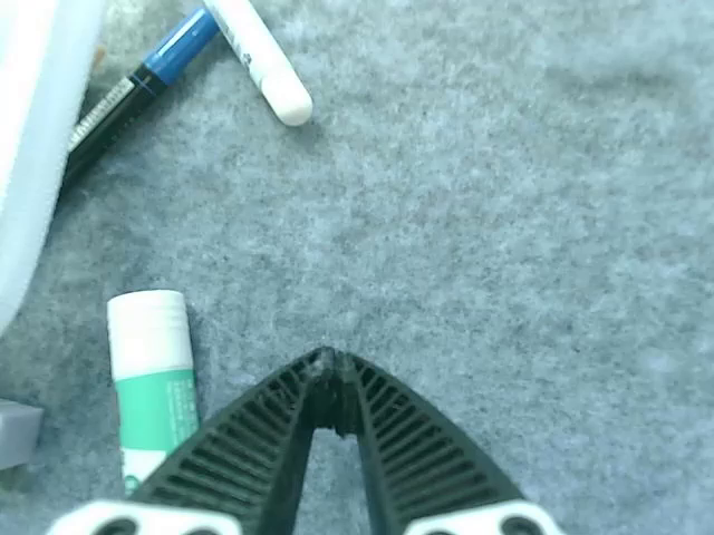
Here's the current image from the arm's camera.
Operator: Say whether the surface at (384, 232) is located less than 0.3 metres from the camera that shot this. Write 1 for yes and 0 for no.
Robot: 1
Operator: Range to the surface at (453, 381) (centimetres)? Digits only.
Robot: 13.6
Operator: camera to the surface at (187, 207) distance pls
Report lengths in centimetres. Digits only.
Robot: 15.3
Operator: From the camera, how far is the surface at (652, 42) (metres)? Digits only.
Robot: 0.145
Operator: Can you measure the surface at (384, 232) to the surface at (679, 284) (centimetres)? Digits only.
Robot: 8.0
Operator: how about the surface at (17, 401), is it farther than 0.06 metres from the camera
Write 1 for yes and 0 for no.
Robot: 1
